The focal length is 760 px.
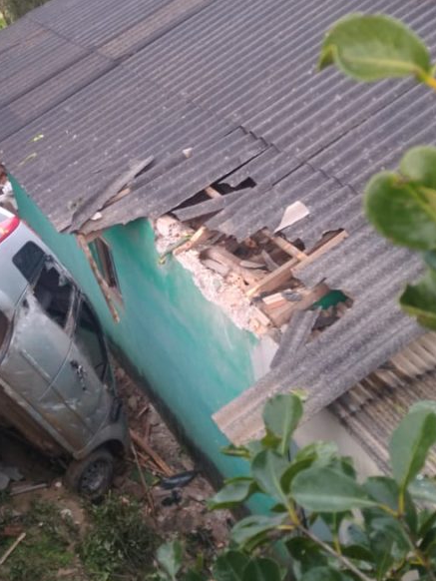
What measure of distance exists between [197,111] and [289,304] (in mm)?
2855

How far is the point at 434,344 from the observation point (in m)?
4.03

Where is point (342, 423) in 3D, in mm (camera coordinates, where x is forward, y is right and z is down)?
(3956, 625, 669)

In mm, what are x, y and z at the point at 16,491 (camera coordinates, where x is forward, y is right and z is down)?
(7170, -1911, 1899)

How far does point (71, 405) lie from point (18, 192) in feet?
15.2

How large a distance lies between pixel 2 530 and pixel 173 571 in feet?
16.1

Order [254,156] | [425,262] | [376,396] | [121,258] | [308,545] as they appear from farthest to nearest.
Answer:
1. [121,258]
2. [254,156]
3. [376,396]
4. [308,545]
5. [425,262]

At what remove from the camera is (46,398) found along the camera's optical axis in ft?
21.6

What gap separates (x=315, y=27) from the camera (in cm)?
715

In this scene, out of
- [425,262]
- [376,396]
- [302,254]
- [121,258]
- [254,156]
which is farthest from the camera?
[121,258]

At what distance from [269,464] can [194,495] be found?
5.78 meters

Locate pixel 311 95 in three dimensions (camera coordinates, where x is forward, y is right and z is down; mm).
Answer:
(6233, 772, -1613)

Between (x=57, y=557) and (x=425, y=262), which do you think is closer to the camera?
(x=425, y=262)

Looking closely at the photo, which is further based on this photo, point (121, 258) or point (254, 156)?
point (121, 258)

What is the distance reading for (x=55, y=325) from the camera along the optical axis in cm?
677

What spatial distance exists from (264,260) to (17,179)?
3334 millimetres

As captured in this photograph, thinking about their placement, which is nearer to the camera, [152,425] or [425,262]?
[425,262]

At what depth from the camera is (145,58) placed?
8.44 metres

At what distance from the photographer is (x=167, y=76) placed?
307 inches

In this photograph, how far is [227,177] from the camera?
5.81m

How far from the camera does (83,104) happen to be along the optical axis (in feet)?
26.7

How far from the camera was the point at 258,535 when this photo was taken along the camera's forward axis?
1.86 m

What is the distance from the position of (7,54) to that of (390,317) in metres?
8.58
